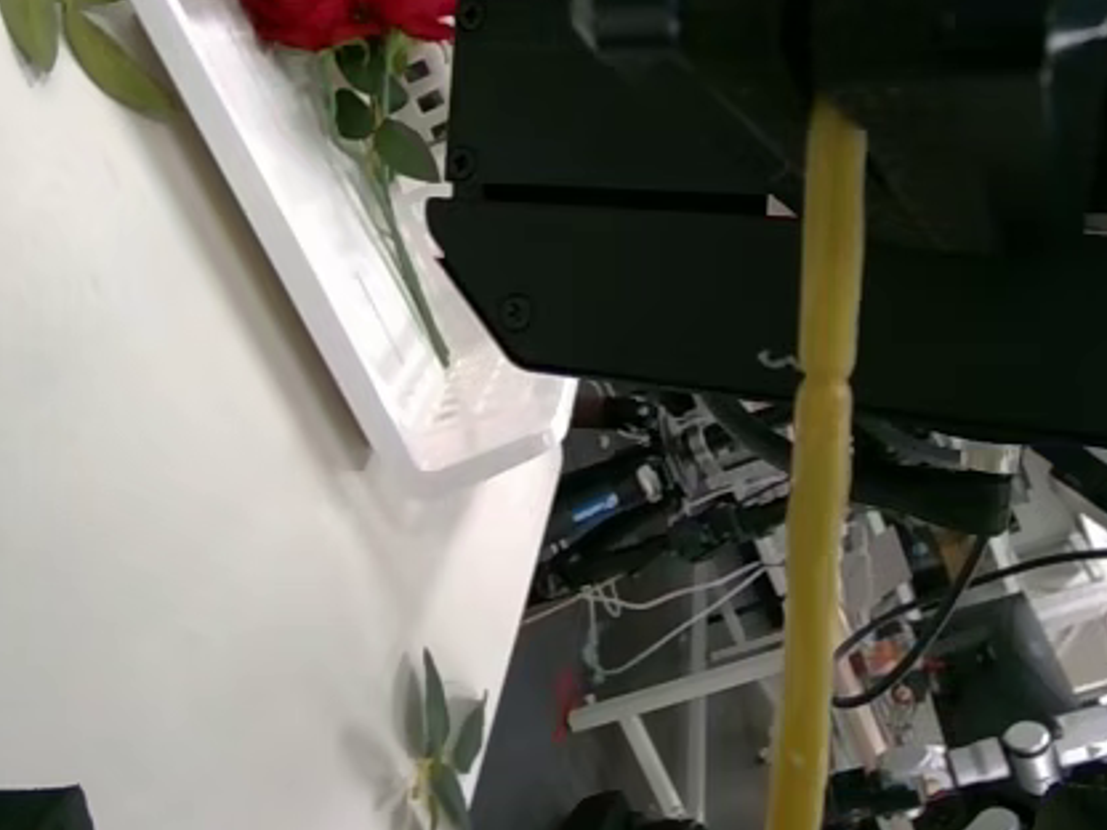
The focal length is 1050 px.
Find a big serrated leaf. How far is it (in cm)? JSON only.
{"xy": [99, 54], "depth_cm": 53.1}
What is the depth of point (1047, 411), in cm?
9.7
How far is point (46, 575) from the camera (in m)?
0.381
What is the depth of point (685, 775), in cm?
327.6
